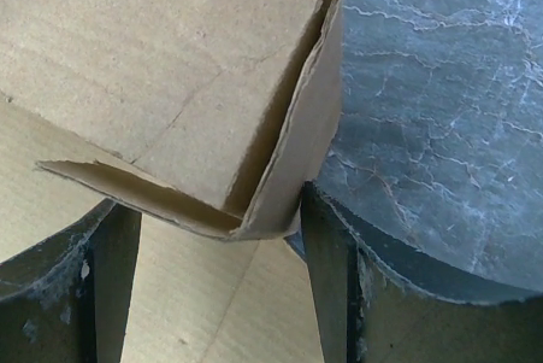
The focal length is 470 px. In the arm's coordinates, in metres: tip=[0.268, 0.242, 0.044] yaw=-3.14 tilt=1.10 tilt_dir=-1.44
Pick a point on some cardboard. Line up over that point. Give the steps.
Cardboard: at (173, 51)
Where the gripper would land: (219, 197)
Offset right in the image ≈ 0.005 m (as if seen from straight overhead; perspective puts the point's pixel left of the landing spot)
Offset up in the image ≈ 0.025 m
Image right, in the arm's axes = (cos(yaw), sin(yaw)) = (cos(-3.14), sin(-3.14)) = (-1.000, -0.002)
Image up, in the arm's axes = (-sin(yaw), cos(yaw)) = (0.002, -1.000)
Move = offset right * image right + offset up * image up = 0.005 * (-1.000, -0.002) + 0.025 * (0.002, -1.000) = (-0.005, -0.025) m
New position = tip + move = (0.268, 0.242) + (-0.005, -0.025) = (0.263, 0.217) m
Distance to move = sqrt((-0.005)^2 + (-0.025)^2) = 0.025 m
Lined up before the move (within 0.02 m)? 0.025 >= 0.02, so no
